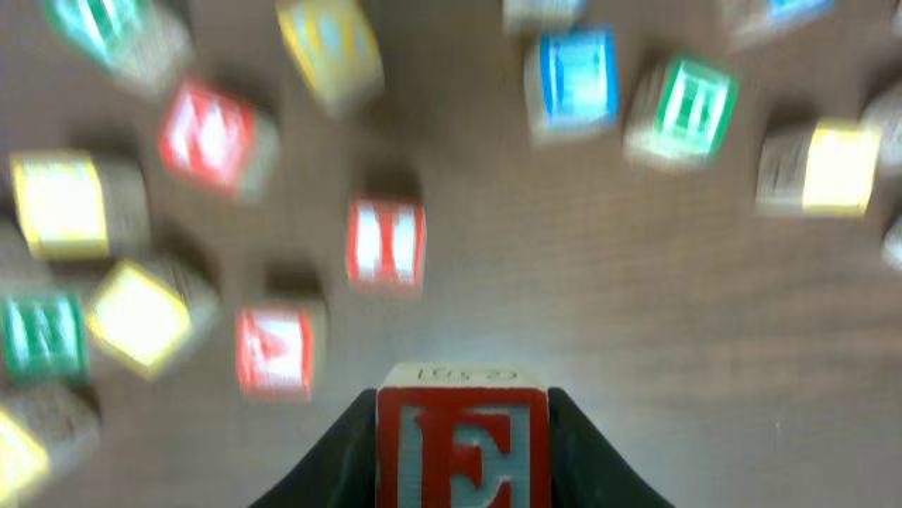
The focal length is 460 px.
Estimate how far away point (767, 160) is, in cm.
21.4
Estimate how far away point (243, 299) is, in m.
0.211
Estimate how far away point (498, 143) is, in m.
0.210
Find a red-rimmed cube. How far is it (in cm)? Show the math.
Pixel: (386, 230)
Endpoints: (349, 242), (425, 247)
Size in pixels = √((425 - 349)² + (247 - 242)²) = 76 px
Real size ≈ 3.0 cm
Depth = focal length · real size / size in pixels = 460 · 3.0 / 76 = 18.2 cm
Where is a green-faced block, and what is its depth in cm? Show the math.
Pixel: (45, 345)
Endpoints: (40, 295), (47, 377)
Size in pixels = √((47 - 40)² + (377 - 295)²) = 82 px
Real size ≈ 3.3 cm
Depth = focal length · real size / size in pixels = 460 · 3.3 / 82 = 18.5 cm
